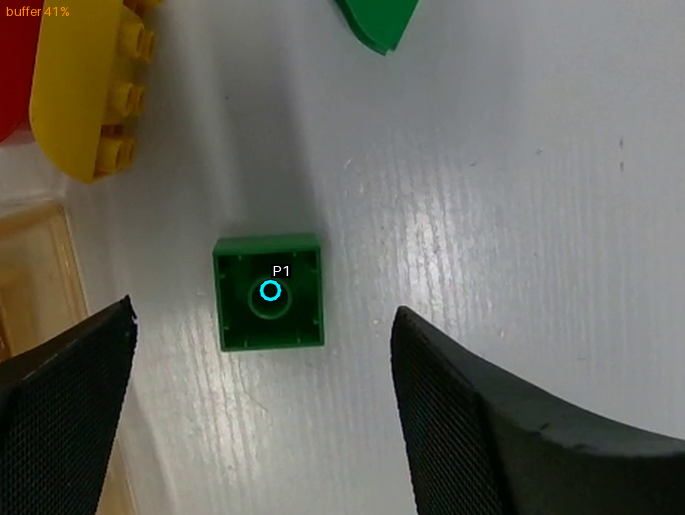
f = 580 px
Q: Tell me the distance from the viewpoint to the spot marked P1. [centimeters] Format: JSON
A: {"estimate_cm": 17.7}
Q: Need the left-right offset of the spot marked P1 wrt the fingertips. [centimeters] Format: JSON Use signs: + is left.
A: {"left_cm": -0.2}
